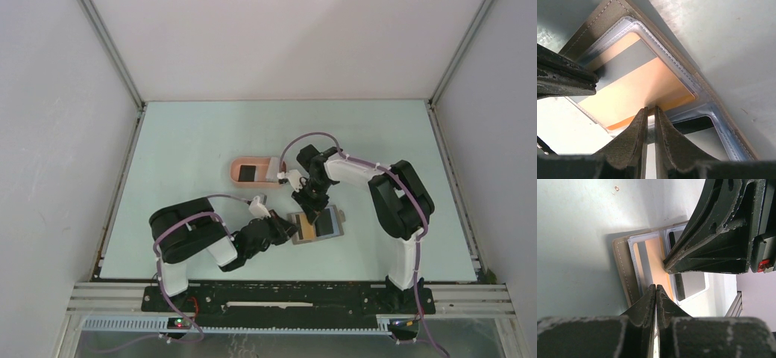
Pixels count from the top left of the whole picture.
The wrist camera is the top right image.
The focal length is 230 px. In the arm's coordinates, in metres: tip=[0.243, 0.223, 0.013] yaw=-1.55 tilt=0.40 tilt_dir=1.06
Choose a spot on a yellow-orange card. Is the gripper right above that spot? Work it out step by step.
Yellow-orange card: pixel (639, 84)
Spot straight below the gripper: (653, 108)
Error right in the image ≈ -0.007 m
Error up in the image ≈ 0.022 m
Image right, in the arm's axes = (cos(yaw), sin(yaw)) = (cos(-1.55), sin(-1.55)) = (0.021, -1.000)
Image up, in the arm's axes = (-sin(yaw), cos(yaw)) = (1.000, 0.021)
Move = error right × image right + error up × image up = -0.007 × (0.021, -1.000) + 0.022 × (1.000, 0.021) = (0.022, 0.007) m
New position = tip + move = (0.243, 0.223) + (0.022, 0.007) = (0.265, 0.230) m
Length of the move = √(0.022² + 0.007²) = 0.023 m
Lined up (within 0.02 m)? 0.023 ≥ 0.02, so no
